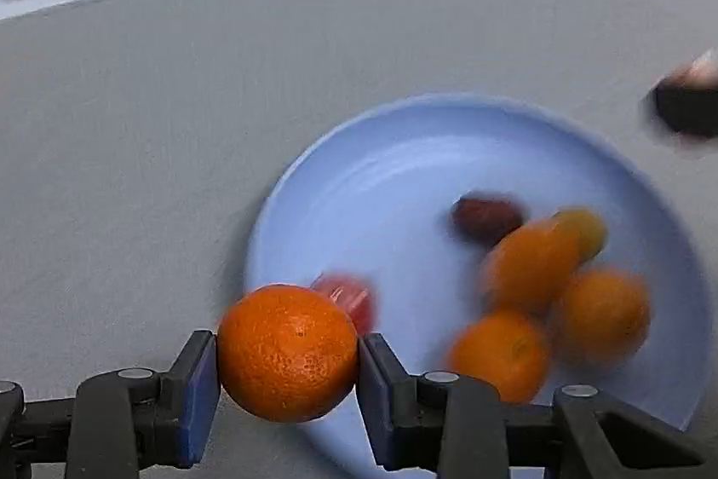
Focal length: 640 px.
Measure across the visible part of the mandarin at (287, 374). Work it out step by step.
True size ≈ 3.3 cm
Edge pixels: (287, 285), (287, 423)
Size in the image = 423 − 285 = 138 px
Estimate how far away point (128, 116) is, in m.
0.333
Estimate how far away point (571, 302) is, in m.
0.227
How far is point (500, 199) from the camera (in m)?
0.272
